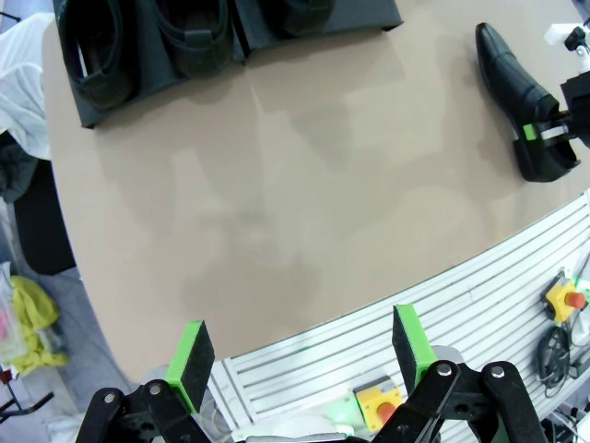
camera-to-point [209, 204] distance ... 40.7 centimeters
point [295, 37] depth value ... 35.8 centimeters
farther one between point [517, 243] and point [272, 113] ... point [517, 243]
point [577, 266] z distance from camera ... 64.1 centimeters
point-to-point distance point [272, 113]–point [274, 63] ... 7.4 centimeters
